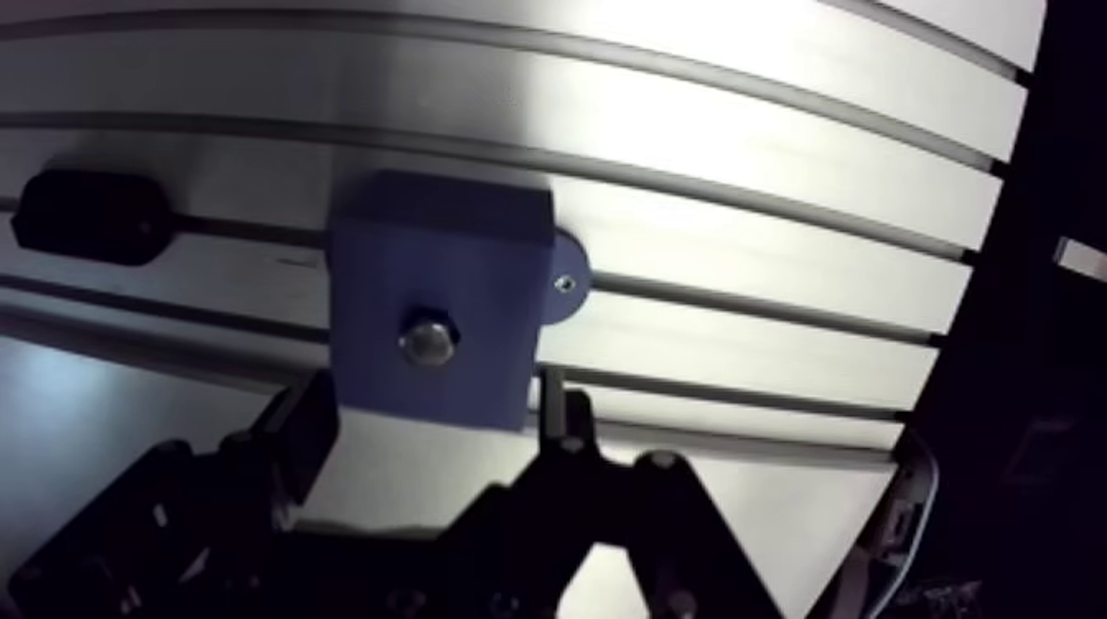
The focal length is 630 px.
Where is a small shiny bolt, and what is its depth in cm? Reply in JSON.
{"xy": [429, 344], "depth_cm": 20.9}
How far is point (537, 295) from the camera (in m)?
0.21
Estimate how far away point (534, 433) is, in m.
0.31
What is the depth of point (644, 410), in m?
0.32
